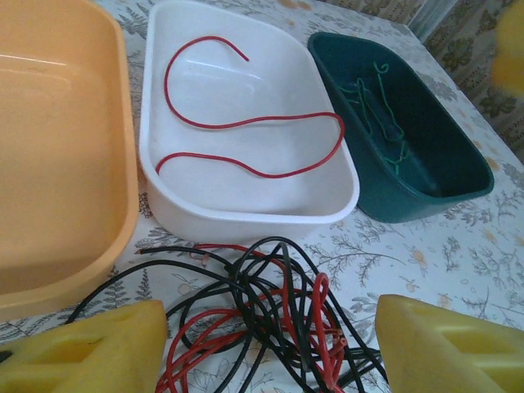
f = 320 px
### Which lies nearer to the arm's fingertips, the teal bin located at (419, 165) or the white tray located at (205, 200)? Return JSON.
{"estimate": "white tray"}

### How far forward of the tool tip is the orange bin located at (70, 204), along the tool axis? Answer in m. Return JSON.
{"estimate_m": 0.125}

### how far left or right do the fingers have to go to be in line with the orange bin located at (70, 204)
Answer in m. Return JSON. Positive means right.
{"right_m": -0.137}

